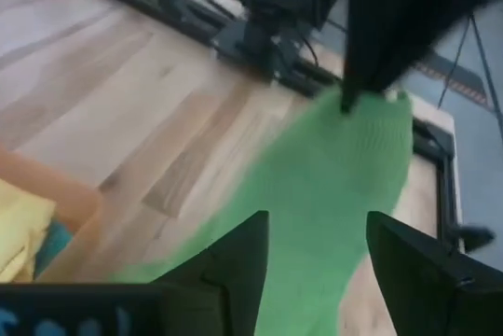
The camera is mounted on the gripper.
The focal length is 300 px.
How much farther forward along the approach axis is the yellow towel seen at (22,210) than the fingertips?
Approximately 4.1 in.

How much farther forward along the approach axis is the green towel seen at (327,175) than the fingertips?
Approximately 1.2 in.

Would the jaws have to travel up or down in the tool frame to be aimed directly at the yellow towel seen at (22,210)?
Down.

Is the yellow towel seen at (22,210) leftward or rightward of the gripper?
Left.

